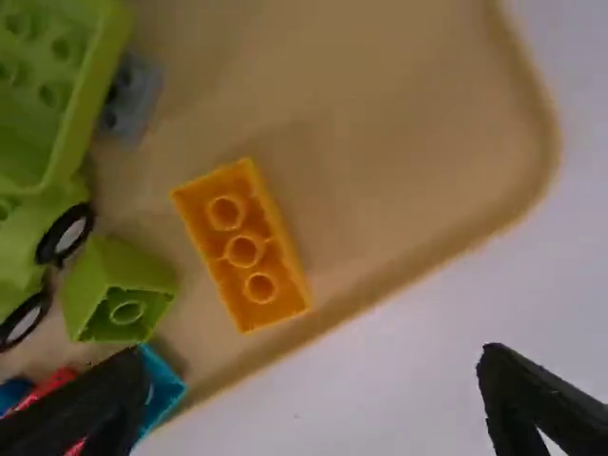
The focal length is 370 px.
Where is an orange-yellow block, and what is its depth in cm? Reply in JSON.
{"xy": [229, 211], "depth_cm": 13.5}
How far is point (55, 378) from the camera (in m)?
0.17
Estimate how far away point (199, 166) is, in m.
0.15
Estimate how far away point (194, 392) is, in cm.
17.9
